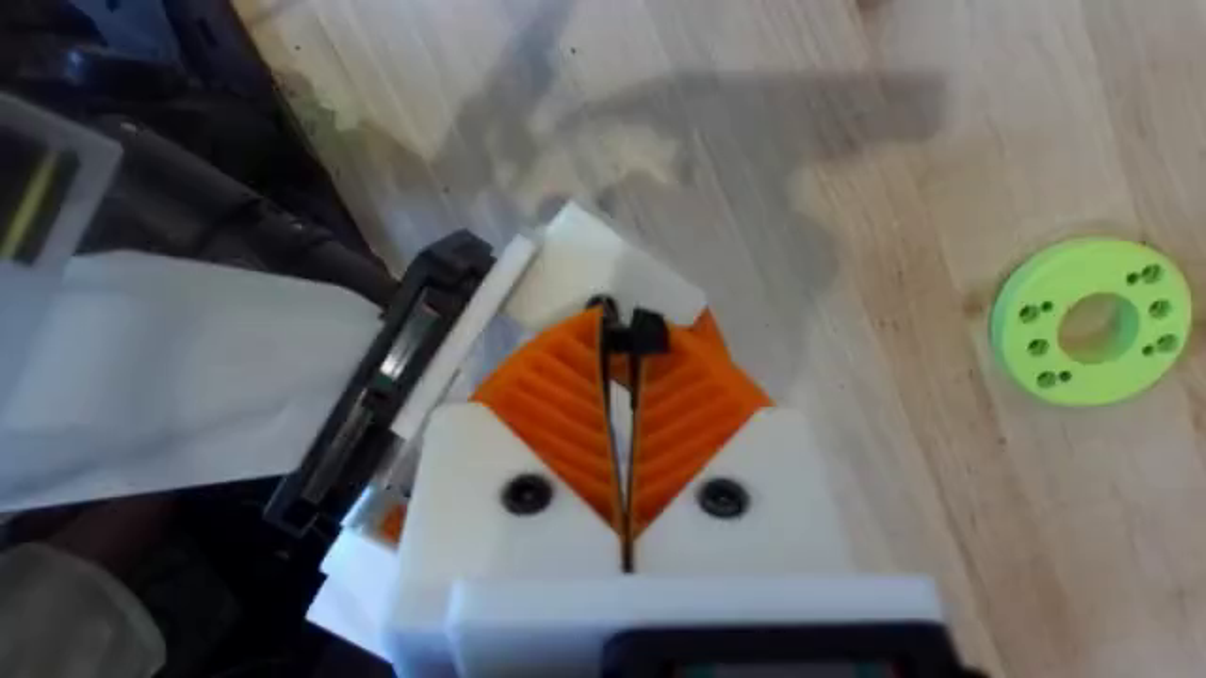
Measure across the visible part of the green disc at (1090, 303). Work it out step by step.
Physical span ≈ 8.5 cm
Endpoints: (1090, 238), (1090, 403)
Span in pixels = 403 - 238 = 165 px
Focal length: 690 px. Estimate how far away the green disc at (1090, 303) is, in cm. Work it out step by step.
Depth = focal length × physical span / span in pixels = 690 × 8.5 / 165 = 35.5 cm
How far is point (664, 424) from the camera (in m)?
0.16
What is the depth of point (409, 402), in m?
0.20
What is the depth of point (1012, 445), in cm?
38.5
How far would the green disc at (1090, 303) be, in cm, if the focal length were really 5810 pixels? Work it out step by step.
Depth = focal length × physical span / span in pixels = 5810 × 8.5 / 165 = 299.3 cm
